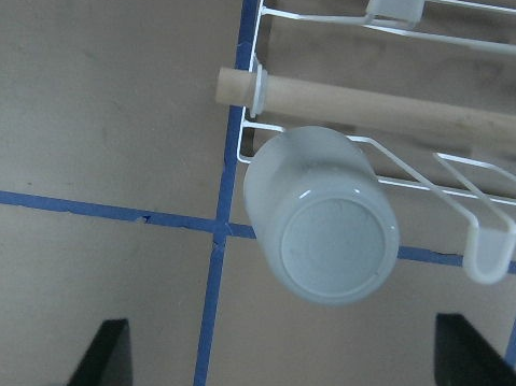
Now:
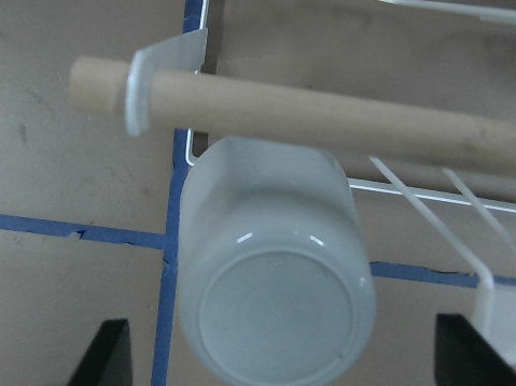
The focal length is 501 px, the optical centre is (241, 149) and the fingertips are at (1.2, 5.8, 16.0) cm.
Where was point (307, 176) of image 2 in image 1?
[347, 156]
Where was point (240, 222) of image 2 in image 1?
[308, 181]
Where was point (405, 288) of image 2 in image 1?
[412, 266]
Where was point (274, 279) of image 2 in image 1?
[332, 218]
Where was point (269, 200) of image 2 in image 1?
[326, 168]
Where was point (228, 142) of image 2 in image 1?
[286, 135]
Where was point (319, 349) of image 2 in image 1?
[361, 269]
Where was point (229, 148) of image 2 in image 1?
[289, 138]
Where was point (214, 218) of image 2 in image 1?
[288, 182]
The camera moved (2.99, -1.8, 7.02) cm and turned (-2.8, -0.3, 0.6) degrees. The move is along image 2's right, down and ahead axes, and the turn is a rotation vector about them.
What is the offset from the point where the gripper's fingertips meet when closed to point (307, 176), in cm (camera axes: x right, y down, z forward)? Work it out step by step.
Same point in image 1: (347, 156)
Lens distortion: small
With the camera's turn undone = (347, 156) rotated by (2.8, 0.3, -0.6) degrees = (350, 130)
Disparity in y = 130 - 176 = -46 px
Pixels from centre = 130 - 149 = -19 px
Depth = (focal length * move down - pixels from centre * move ahead) / disparity = (501 * (-1.8) - (-19) * 7.02) / (-46) = (-901.8 - (-133.38)) / (-46) = -768.42 / (-46) = 16.7 cm
Right of the camera = (x - centre x) * depth / focal length = (307 - 241) * 16.7 / 501 = 2.2 cm
Down from the camera = (y - centre y) * depth / focal length = (176 - 149) * 16.7 / 501 = 0.9 cm
Offset = (right, down, depth) - fingertips = (2.2, 0.9, 16.7) - (1.2, 5.8, 16.0) = (1.0, -4.9, 0.7) cm
Between the fingers? no
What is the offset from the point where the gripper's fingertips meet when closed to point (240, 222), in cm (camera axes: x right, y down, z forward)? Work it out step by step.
Same point in image 1: (308, 181)
Lens distortion: small
With the camera's turn undone = (308, 181) rotated by (2.8, 0.3, -0.6) degrees = (311, 156)
Disparity in x = 311 - 240 = 71 px
Pixels from centre = 311 - 241 = 70 px
Depth = (focal length * move right - pixels from centre * move ahead) / disparity = (501 * 2.99 - 70 * 7.02) / 71 = (1497.99 - 491.4) / 71 = 1006.59 / 71 = 14.2 cm
Right of the camera = (x - centre x) * depth / focal length = (240 - 241) * 14.2 / 501 = 0.0 cm
Down from the camera = (y - centre y) * depth / focal length = (222 - 149) * 14.2 / 501 = 2.1 cm
Offset = (right, down, depth) - fingertips = (0.0, 2.1, 14.2) - (1.2, 5.8, 16.0) = (-1.2, -3.7, -1.8) cm
Between the fingers? no
